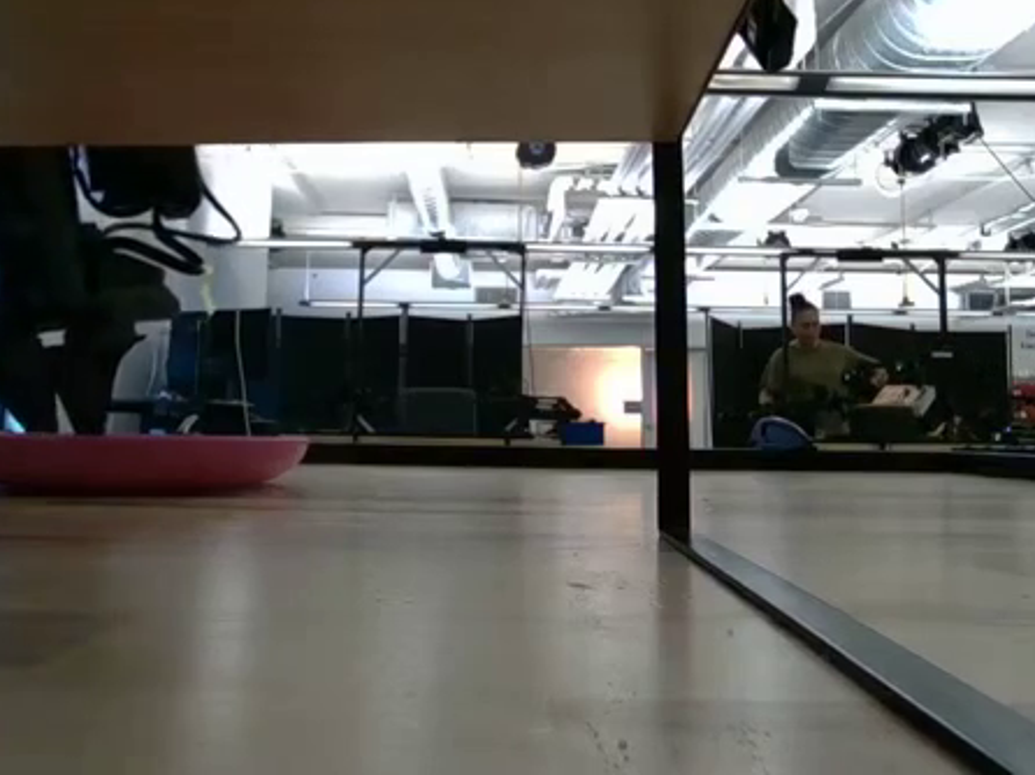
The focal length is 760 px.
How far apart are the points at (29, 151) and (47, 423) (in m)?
0.18
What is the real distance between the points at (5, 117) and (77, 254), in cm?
9.0
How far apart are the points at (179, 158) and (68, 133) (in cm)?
6.7
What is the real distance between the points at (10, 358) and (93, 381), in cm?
6.4
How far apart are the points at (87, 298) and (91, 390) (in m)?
0.07
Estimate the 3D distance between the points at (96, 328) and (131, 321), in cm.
1.8
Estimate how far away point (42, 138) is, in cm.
46.8
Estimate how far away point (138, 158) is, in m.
0.50
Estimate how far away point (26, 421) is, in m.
0.49
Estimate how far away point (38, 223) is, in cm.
46.5
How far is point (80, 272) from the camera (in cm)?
48.4
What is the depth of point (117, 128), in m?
0.50
